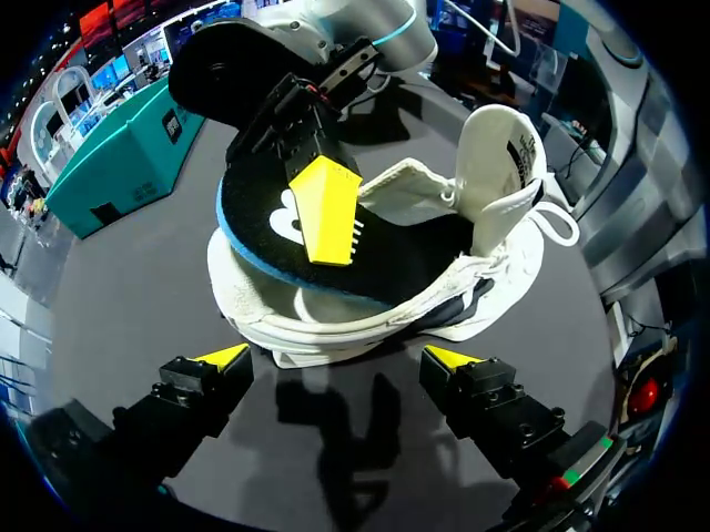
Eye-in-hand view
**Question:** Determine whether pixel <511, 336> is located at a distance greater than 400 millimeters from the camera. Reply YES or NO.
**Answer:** NO

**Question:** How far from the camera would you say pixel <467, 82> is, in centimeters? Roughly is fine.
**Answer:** Estimated at 233 centimeters.

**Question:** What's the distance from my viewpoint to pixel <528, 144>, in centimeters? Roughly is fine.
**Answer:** About 6 centimeters from the camera.

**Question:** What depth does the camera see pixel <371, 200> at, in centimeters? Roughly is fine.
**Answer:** Roughly 13 centimeters from the viewpoint.

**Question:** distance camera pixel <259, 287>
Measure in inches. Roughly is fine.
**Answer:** 4 inches, roughly.

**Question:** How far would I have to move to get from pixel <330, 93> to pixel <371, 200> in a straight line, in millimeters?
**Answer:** About 67 millimeters apart.

